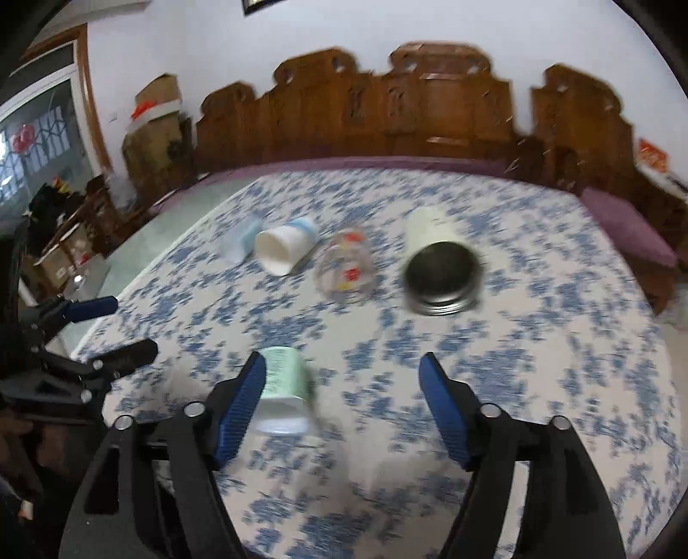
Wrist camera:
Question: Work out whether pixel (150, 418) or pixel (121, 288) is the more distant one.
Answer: Pixel (121, 288)

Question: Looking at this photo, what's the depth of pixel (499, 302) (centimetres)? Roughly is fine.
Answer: 28 centimetres

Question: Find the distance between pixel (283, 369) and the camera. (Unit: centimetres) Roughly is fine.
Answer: 20 centimetres

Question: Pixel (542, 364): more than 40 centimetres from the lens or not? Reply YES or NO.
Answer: NO

